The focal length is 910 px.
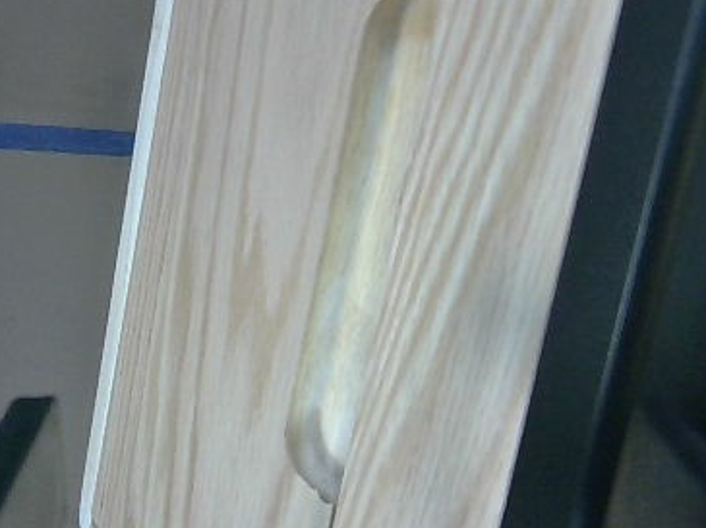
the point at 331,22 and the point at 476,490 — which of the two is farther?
the point at 331,22

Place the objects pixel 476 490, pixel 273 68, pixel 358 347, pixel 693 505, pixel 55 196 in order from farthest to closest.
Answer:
pixel 55 196 > pixel 273 68 > pixel 358 347 > pixel 476 490 > pixel 693 505

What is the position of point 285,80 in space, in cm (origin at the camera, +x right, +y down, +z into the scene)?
(-1.9, -5.2, 25.3)

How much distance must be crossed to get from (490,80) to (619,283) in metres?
0.075

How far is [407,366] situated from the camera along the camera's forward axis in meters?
0.207

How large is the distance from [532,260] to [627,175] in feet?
0.182

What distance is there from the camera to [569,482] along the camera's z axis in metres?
0.134

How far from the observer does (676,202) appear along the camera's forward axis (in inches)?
4.81

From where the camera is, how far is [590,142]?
0.129 metres

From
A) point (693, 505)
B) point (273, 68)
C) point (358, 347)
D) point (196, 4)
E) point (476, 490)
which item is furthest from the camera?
point (196, 4)

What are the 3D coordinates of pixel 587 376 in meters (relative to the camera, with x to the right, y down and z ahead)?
(0.032, 0.015, 0.131)

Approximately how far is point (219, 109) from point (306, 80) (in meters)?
0.052

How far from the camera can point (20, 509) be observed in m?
0.119

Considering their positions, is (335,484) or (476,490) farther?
(335,484)

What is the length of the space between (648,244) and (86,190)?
0.848 ft

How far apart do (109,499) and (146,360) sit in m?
0.064

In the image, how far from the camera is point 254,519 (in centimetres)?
25.9

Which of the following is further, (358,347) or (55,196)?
(55,196)

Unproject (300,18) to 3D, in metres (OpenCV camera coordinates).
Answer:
(-0.014, -0.068, 0.247)

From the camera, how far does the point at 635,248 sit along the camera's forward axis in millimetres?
124

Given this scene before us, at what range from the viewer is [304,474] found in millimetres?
239

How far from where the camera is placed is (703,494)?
12.1cm

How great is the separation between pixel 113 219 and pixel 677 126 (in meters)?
0.265
